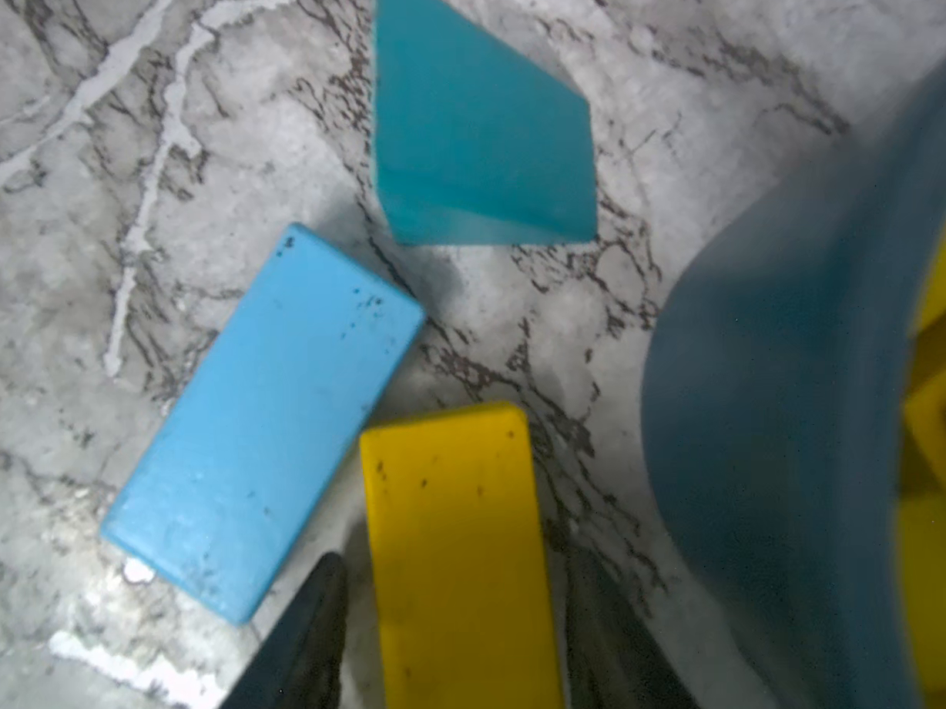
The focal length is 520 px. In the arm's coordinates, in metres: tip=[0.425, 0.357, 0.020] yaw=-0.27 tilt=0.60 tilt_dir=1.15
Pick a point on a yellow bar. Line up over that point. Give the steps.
Yellow bar: pixel (445, 476)
Where the gripper would land: (463, 587)
Gap right in the picture ≈ -0.005 m
Gap up in the picture ≈ 0.021 m
Picture right, in the arm's axes = (cos(yaw), sin(yaw)) = (cos(-0.27), sin(-0.27)) = (0.964, -0.267)
Picture up, in the arm's axes = (-sin(yaw), cos(yaw)) = (0.267, 0.964)
Move = gap right × picture right + gap up × picture up = -0.005 × (0.964, -0.267) + 0.021 × (0.267, 0.964) = (0.001, 0.022) m
New position = tip + move = (0.425, 0.357) + (0.001, 0.022) = (0.426, 0.379) m
Distance to move = √(0.001² + 0.022²) = 0.022 m
Lined up already (within 0.02 m)? 0.022 ≥ 0.02, so no
